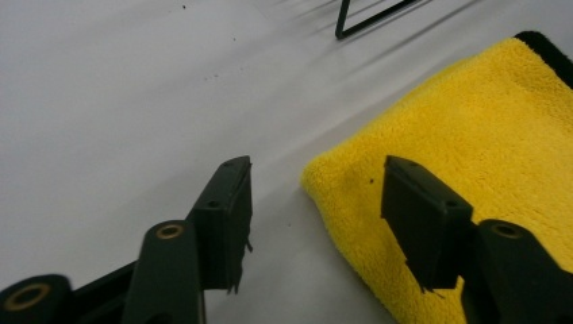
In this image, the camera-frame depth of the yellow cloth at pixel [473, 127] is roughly 5.5 inches.
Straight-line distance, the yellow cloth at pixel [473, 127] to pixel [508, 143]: 0.7 inches.
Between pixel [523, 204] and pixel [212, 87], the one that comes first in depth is pixel [523, 204].
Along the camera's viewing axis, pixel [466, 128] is 5.4 inches out.
